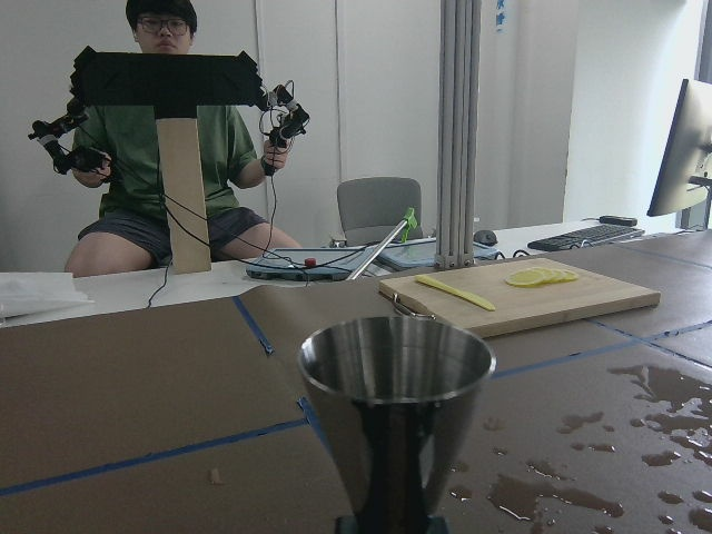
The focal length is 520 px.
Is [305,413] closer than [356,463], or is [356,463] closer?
[356,463]

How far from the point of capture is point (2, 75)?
7.030 feet

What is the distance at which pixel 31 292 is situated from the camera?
1.055 meters

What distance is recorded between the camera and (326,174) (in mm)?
2818

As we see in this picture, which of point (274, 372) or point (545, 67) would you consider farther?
point (545, 67)

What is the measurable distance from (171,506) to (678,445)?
14.94 inches

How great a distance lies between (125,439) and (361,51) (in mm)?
2652

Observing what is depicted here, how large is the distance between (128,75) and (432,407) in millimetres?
1304

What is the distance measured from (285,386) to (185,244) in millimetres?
918

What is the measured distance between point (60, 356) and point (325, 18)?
8.050ft

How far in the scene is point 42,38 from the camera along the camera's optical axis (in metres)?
2.172

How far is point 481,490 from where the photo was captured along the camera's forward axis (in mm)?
359

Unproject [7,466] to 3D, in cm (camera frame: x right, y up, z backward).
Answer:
(-27.0, -15.2, -39.8)

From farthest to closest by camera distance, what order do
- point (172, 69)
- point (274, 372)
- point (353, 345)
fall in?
1. point (172, 69)
2. point (274, 372)
3. point (353, 345)

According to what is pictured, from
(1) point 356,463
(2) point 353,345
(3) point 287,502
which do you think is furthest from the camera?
(3) point 287,502

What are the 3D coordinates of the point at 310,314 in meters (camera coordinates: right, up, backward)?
(-0.063, -0.061, -0.718)

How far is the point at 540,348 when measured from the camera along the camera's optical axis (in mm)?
586

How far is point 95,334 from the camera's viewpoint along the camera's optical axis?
0.666 meters

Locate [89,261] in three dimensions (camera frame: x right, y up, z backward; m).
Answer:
(-0.713, 0.022, -1.381)

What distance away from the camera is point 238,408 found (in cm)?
47.5

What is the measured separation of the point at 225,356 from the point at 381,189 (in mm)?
2053

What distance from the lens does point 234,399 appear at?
1.613 ft

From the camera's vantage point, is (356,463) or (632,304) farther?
(632,304)
